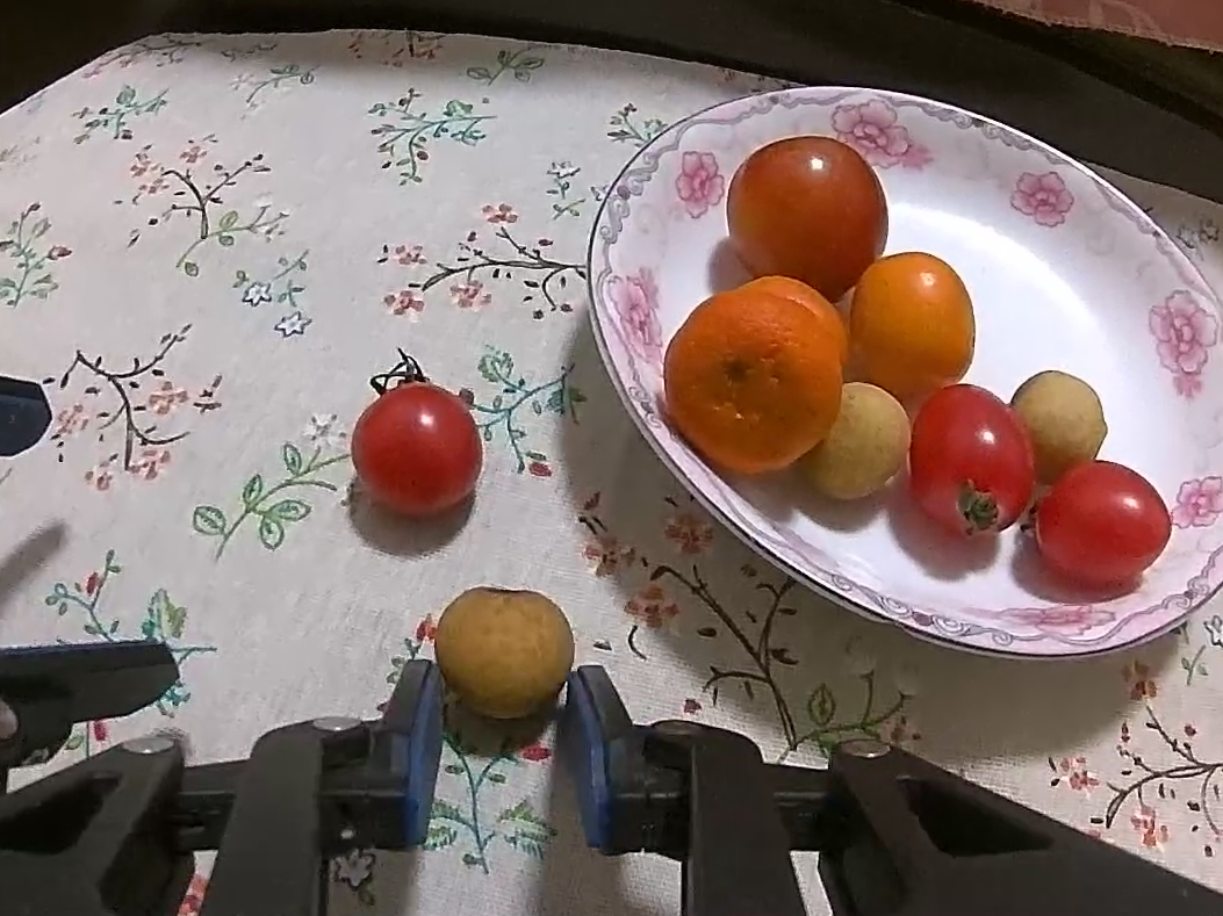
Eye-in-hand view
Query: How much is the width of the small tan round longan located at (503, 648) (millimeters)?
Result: 24 millimeters
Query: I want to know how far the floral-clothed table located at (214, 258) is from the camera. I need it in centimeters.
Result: 24.5 centimeters
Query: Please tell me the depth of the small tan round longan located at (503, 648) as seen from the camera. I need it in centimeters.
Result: 14.1 centimeters
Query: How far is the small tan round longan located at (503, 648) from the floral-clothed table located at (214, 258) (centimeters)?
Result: 16.5 centimeters
